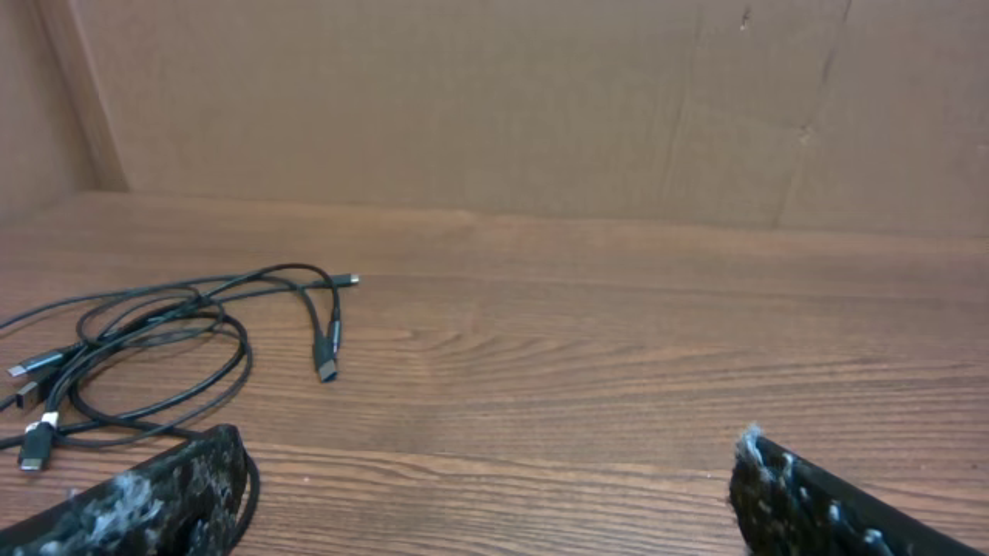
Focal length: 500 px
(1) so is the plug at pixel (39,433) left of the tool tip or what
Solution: yes
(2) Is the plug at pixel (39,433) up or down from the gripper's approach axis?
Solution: down
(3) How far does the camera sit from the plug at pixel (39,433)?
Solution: roughly 0.286 m
